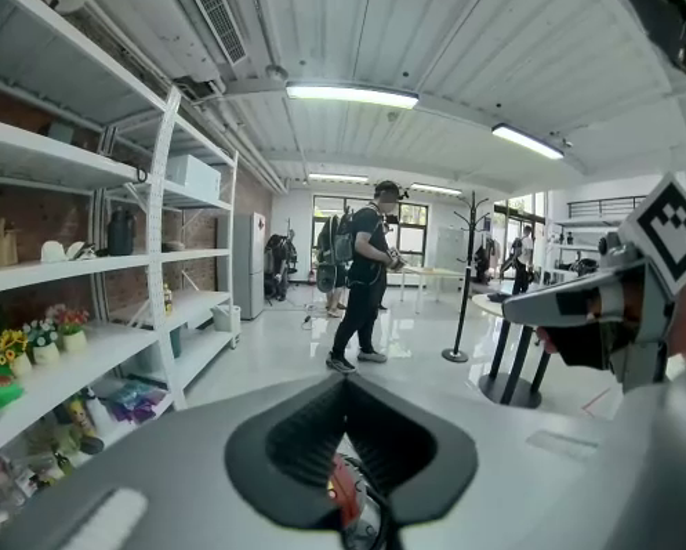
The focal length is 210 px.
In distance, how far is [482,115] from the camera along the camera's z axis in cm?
184.8

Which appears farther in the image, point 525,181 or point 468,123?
point 525,181

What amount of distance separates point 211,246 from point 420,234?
15.989ft

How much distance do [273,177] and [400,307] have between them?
12.323 feet

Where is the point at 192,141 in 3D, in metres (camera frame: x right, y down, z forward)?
(-1.103, -0.976, 1.185)

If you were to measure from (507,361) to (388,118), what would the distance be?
332.2 centimetres

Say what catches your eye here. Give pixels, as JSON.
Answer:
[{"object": "vacuum cleaner", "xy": [345, 489]}]

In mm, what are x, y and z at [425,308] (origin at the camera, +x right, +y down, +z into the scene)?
(1635, 670, 3905)

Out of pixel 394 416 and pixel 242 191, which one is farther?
pixel 242 191

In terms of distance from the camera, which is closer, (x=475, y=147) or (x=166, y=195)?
(x=166, y=195)

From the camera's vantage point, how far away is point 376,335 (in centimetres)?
258.8

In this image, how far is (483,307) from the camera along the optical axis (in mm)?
1270

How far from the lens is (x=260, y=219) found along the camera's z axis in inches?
110.97

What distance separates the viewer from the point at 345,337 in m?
1.733

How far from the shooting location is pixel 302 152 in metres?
3.323

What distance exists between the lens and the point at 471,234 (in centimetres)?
183.6

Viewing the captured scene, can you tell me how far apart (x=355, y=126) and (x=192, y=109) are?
214.6cm

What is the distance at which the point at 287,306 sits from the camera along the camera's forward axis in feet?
11.863
